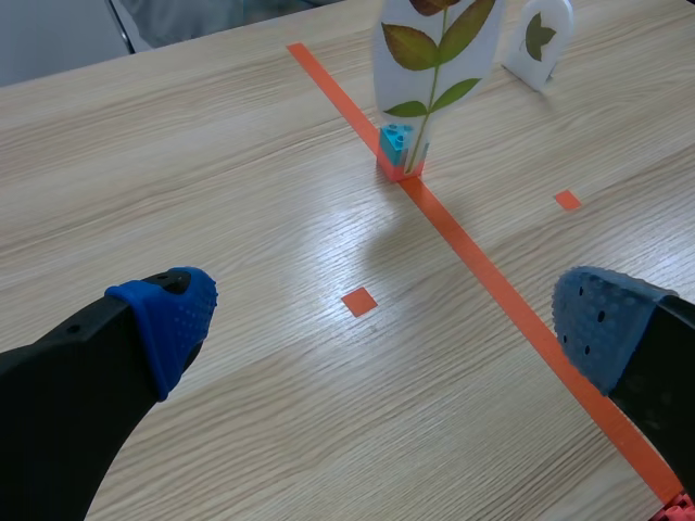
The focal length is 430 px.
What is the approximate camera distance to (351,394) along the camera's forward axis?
0.911ft

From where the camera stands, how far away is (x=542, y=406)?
277 millimetres

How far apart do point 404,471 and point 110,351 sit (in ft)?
0.73

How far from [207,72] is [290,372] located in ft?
1.07

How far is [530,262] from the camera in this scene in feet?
1.08

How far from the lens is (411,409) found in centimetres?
27.4

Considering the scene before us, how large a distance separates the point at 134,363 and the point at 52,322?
0.27 metres

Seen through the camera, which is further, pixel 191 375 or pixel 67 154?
pixel 67 154

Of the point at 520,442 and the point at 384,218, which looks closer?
the point at 520,442

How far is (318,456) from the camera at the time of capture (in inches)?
10.19

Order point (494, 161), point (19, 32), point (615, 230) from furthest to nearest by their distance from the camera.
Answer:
1. point (19, 32)
2. point (494, 161)
3. point (615, 230)

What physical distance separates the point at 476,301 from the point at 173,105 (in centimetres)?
33.2

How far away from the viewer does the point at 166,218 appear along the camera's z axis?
13.44 inches

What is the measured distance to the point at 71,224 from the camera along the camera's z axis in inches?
13.27

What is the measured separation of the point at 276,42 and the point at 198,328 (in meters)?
0.44

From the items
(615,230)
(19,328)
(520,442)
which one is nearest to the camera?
(520,442)

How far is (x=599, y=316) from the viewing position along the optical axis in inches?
3.62

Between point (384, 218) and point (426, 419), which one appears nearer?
point (426, 419)

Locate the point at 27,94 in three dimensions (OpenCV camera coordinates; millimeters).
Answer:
(-316, -169, 412)

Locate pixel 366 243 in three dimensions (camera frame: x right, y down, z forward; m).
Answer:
(0.012, -0.019, 0.334)

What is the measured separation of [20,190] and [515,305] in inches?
16.12

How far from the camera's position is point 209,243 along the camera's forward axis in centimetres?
33.0

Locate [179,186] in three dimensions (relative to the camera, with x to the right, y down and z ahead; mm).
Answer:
(-144, -69, 358)
